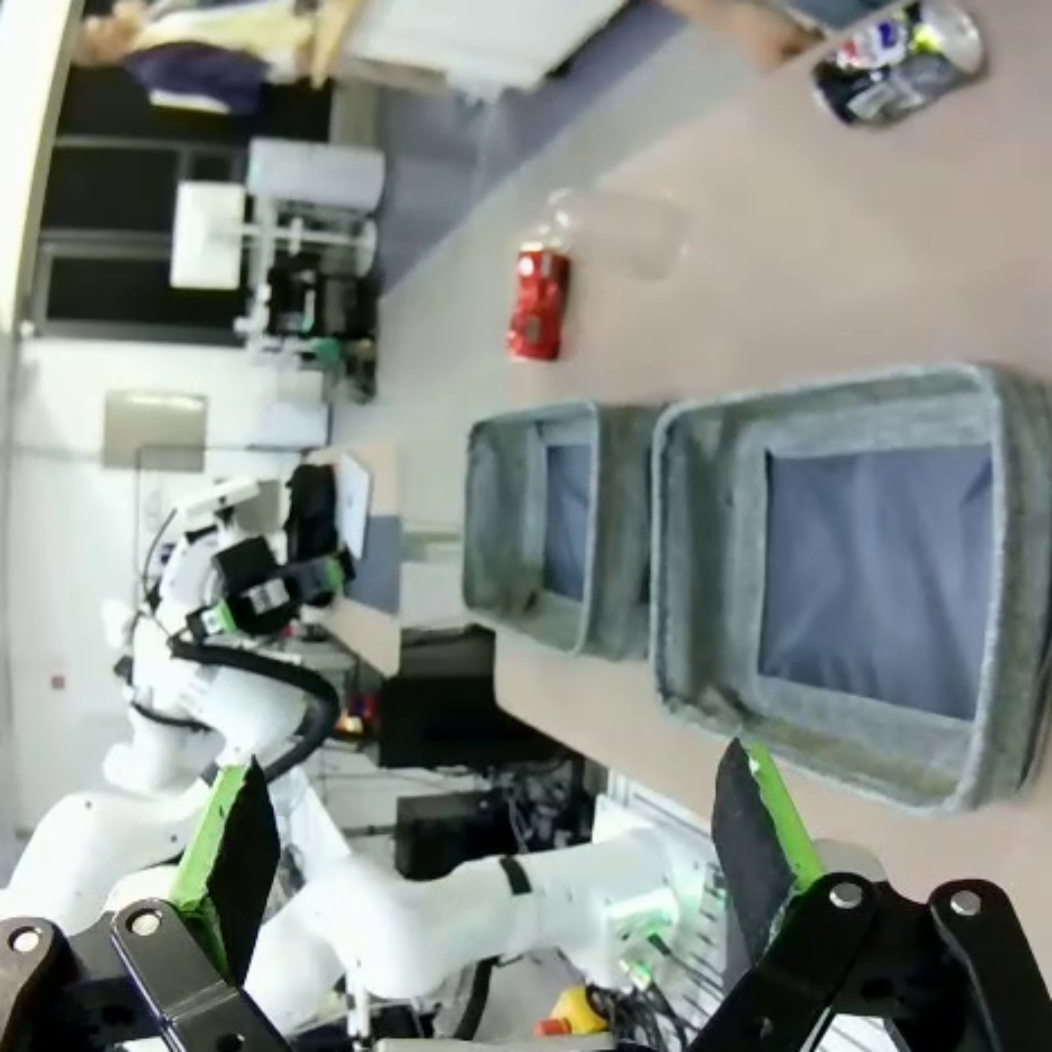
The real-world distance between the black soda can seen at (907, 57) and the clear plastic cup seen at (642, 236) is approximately thirty-three centimetres.
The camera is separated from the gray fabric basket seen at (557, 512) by eighty-eight centimetres.
